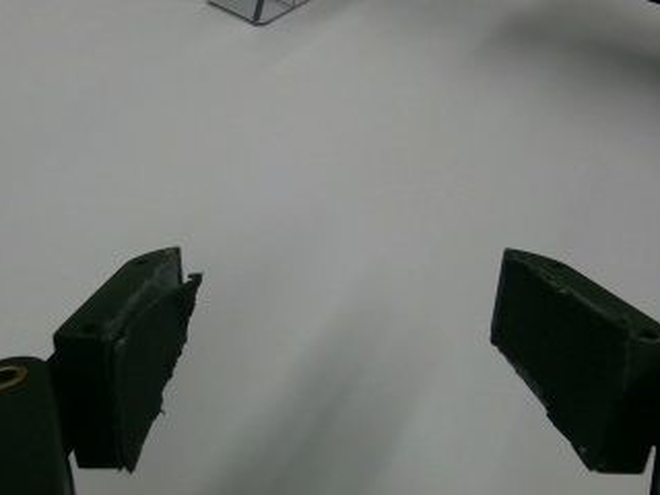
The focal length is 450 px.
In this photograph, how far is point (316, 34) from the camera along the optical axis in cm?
34.1

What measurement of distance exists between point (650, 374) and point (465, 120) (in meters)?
0.25

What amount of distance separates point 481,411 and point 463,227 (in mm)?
96

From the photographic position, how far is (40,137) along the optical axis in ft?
0.76

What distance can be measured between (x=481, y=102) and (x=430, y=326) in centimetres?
18.9

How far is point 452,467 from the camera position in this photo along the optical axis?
16.5 centimetres

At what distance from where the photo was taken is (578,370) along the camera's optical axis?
0.261 feet

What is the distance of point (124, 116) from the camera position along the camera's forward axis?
25.3 cm

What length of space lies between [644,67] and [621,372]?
1.360ft

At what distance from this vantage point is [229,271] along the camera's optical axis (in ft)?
0.66

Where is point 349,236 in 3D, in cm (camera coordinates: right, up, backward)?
(0.9, 0.6, -22.4)

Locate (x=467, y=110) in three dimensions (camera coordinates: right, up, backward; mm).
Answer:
(92, 92, -306)

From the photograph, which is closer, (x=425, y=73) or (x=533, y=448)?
(x=533, y=448)

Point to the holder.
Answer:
(260,7)

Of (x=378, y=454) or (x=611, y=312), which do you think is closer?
(x=611, y=312)

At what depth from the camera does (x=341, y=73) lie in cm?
31.2

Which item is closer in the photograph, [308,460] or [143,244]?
[308,460]

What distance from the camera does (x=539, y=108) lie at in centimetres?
32.1
